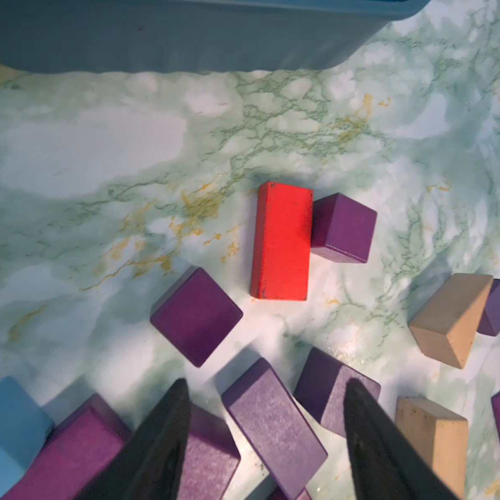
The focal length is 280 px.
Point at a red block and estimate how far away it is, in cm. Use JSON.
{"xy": [281, 241], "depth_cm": 15.5}
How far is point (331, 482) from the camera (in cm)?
17.1
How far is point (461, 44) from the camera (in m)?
0.248
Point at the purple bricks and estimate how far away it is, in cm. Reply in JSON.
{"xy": [275, 428], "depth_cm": 14.5}
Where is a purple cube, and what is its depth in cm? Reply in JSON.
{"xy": [341, 227], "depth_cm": 15.3}
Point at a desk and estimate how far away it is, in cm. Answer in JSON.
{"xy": [90, 151], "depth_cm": 13.8}
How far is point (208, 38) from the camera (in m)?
0.121
